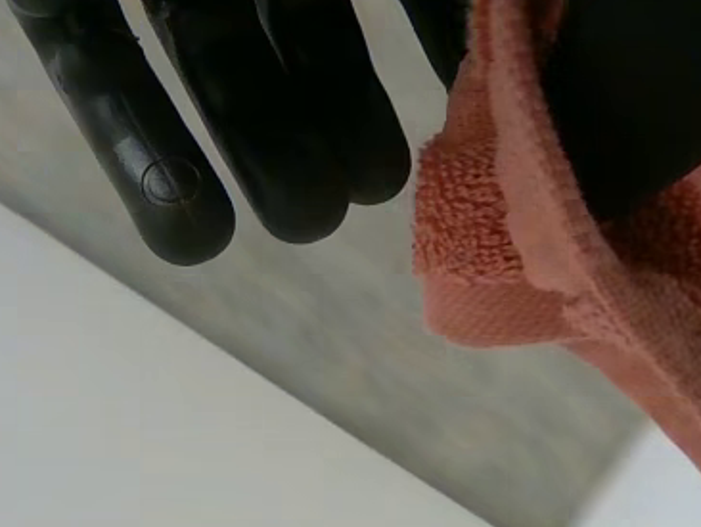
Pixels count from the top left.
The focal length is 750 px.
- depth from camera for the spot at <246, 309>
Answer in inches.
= 27.7
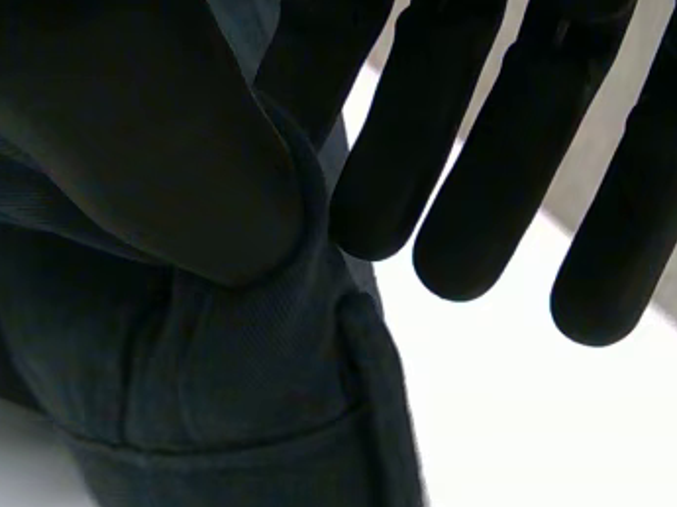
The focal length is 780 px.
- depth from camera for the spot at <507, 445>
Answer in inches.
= 14.4
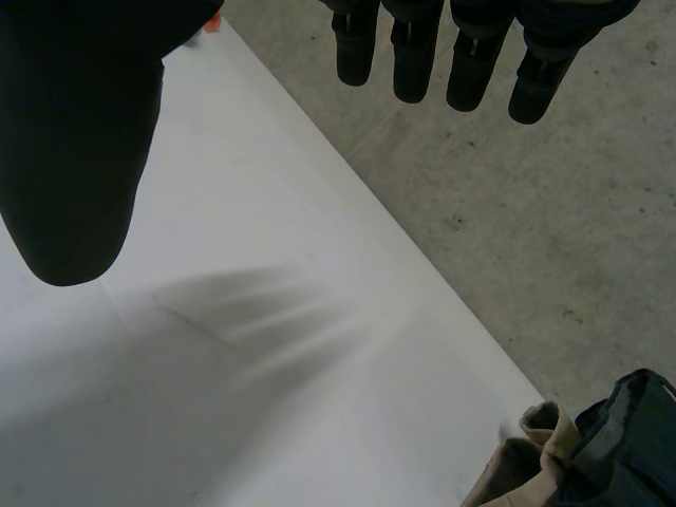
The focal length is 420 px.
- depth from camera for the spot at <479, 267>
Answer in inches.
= 25.2
